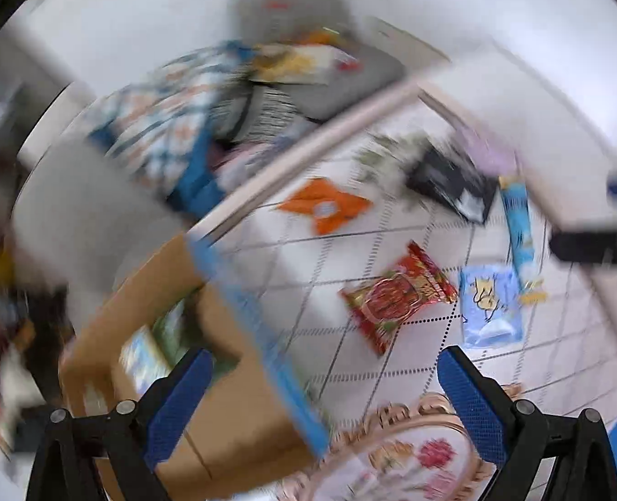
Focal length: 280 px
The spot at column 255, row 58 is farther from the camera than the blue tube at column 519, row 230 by 18.8 in.
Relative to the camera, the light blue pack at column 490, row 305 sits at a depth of 10.7 in.
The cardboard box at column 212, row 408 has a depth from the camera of 11.7 in.
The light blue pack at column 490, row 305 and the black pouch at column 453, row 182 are 6.2 in apart.
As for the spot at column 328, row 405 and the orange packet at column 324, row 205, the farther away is the orange packet at column 324, row 205.
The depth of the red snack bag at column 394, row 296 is 11.9 in.
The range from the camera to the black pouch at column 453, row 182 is 12.3 in.
